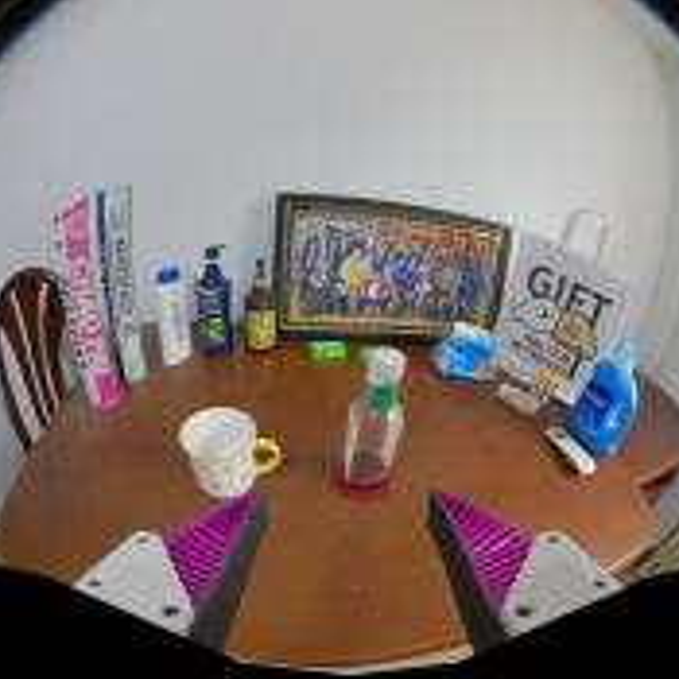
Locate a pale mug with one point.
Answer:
(223,452)

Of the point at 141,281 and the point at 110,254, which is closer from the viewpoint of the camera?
the point at 110,254

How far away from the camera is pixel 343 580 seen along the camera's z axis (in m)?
0.314

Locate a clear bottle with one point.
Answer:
(374, 424)

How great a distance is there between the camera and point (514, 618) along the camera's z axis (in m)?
0.049

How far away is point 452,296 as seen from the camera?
0.842m

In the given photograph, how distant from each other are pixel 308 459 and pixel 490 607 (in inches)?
17.63

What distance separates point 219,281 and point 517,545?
2.207 feet

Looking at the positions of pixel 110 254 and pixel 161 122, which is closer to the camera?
pixel 110 254

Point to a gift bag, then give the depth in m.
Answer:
(564, 320), 0.640 m

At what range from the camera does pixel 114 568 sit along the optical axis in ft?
0.204

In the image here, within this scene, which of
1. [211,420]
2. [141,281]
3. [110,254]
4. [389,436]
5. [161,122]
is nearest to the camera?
[389,436]

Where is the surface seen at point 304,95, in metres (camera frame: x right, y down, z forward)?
(-0.087, -0.578, 0.636)

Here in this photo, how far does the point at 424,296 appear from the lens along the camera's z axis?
2.729ft

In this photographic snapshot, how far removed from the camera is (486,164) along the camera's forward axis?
760 mm

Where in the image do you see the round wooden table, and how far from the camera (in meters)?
(129, 517), 0.337 meters

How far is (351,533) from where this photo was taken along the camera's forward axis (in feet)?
1.227

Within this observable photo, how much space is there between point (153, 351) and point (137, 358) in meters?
0.120

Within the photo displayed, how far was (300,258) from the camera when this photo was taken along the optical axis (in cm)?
76.5

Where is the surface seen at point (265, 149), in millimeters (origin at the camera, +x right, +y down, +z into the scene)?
(-173, -446, 687)

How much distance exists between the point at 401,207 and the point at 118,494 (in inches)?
30.91
